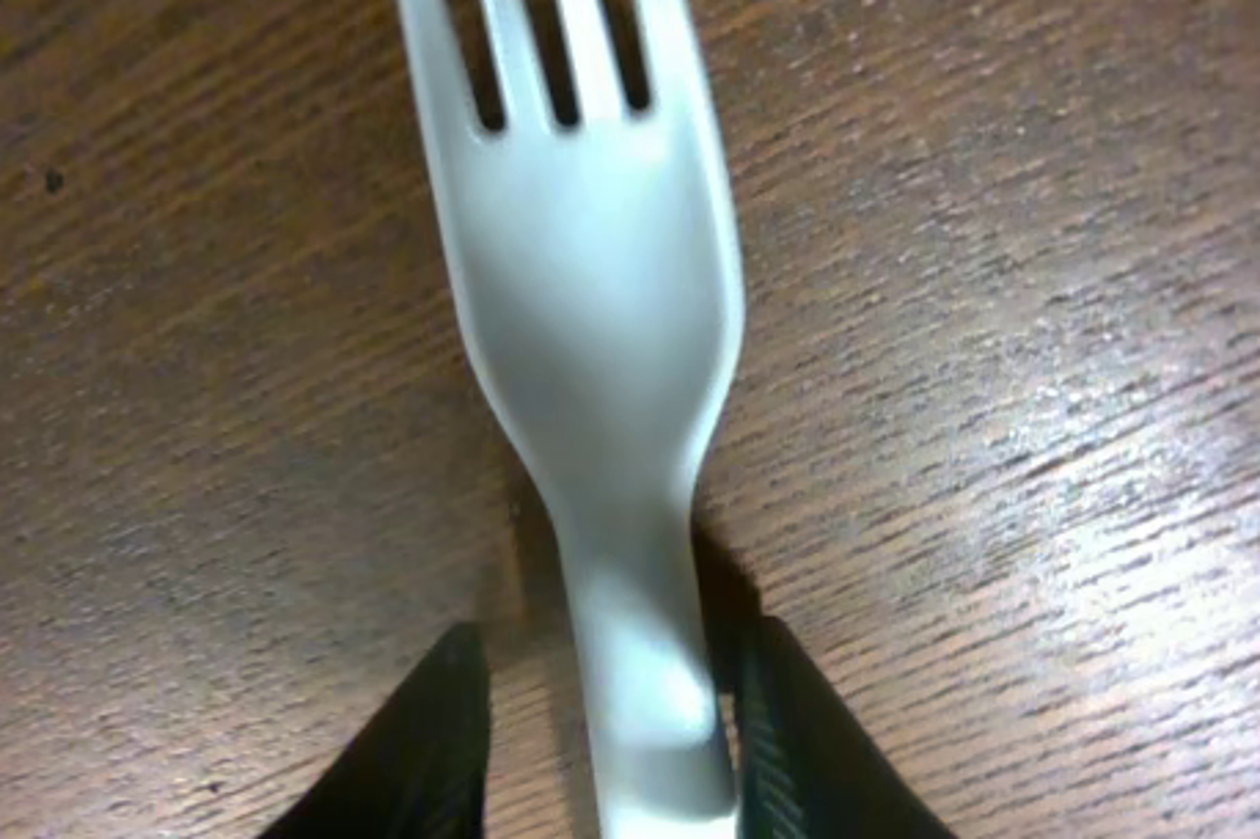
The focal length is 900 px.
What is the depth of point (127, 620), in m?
0.099
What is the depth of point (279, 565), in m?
0.096
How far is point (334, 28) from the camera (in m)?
0.077
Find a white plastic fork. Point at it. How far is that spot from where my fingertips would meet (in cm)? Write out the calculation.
Where the fingertips would meet: pixel (587, 669), depth ≈ 9.5 cm
White plastic fork: pixel (584, 262), depth ≈ 8.0 cm
Ahead = object depth - fingertip depth = 8.0 - 9.5 = -1.5 cm
Right of the fingertips ≈ 0.0 cm
Down from the fingertips ≈ -4.2 cm
Straight-line distance = √(ahead² + right² + down²) = √((-1.5)² + 0.0² + (-4.2)²) = 4.5 cm
